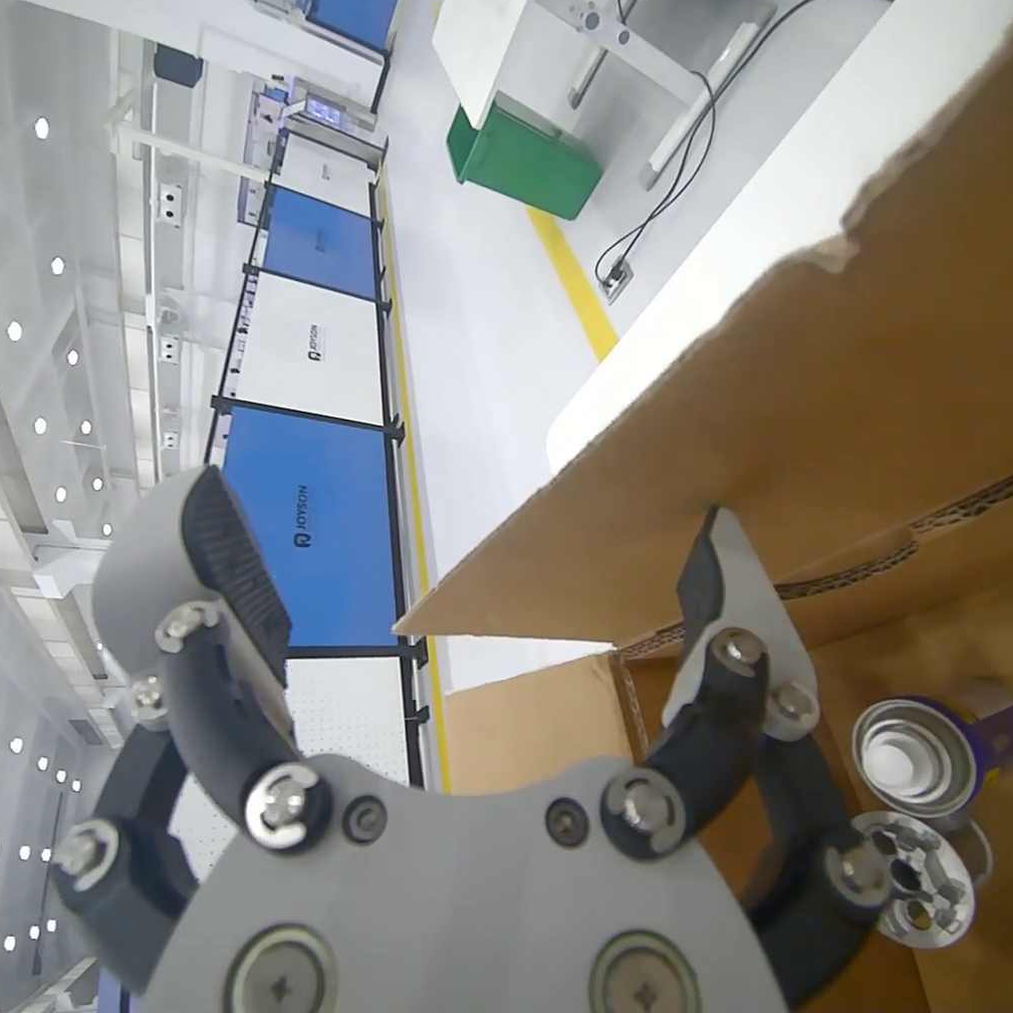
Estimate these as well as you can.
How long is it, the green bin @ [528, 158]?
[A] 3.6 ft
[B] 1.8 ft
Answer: B
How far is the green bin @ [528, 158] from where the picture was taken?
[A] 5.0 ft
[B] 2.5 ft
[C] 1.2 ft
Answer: A
